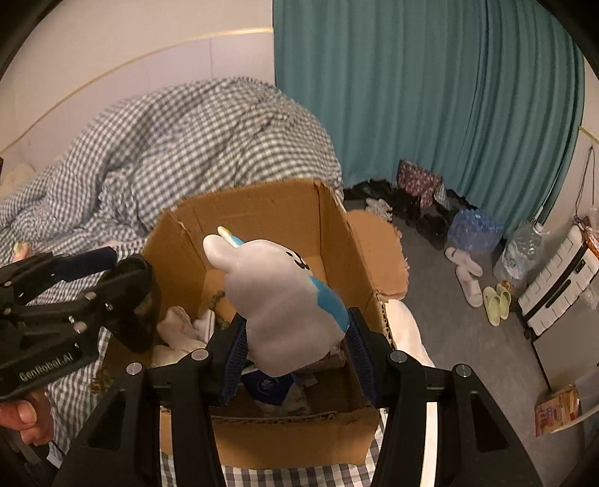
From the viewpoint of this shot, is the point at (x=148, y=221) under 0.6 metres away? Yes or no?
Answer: yes
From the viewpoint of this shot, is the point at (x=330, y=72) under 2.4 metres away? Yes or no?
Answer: yes
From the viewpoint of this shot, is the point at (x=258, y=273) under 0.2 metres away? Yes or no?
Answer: yes
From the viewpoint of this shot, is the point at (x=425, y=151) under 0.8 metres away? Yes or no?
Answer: no
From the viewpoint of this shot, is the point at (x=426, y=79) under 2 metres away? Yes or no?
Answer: yes
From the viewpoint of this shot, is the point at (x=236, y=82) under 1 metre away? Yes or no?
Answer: yes
